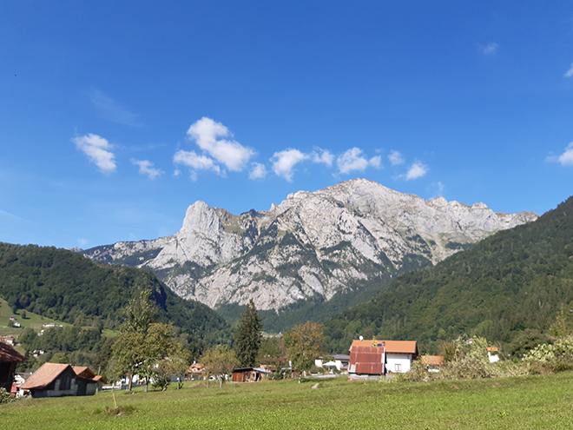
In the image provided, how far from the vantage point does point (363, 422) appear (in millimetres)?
22281

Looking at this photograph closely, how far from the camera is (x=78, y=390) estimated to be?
78688 mm

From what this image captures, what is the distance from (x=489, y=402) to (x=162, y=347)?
196ft

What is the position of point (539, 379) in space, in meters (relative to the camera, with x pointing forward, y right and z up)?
(35.53, 22.21, -14.40)

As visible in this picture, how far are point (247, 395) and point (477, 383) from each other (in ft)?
75.6

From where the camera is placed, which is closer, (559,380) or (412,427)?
(412,427)

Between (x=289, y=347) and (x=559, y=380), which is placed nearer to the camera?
(x=559, y=380)

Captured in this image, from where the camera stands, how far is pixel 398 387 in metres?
37.7

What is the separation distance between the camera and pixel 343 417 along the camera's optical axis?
24.5m

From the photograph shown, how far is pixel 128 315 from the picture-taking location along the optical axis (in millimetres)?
78500

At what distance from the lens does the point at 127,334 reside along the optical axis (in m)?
73.6

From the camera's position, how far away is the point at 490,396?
29188 mm

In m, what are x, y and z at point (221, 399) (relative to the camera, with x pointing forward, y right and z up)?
(40.75, -6.51, -18.52)

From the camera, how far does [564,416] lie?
65.6 feet

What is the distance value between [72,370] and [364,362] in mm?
55111

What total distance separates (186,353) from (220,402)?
4585 cm

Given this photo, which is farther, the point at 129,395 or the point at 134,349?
the point at 134,349

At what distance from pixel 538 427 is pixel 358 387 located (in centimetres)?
2588

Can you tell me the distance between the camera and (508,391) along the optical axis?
30.9m

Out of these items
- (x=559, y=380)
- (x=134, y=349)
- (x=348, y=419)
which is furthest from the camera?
(x=134, y=349)

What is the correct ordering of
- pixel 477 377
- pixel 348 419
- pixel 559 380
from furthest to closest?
pixel 477 377
pixel 559 380
pixel 348 419

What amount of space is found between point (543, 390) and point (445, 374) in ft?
49.6

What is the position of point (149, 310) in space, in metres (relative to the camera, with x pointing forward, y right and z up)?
(78.50, -26.51, -18.52)
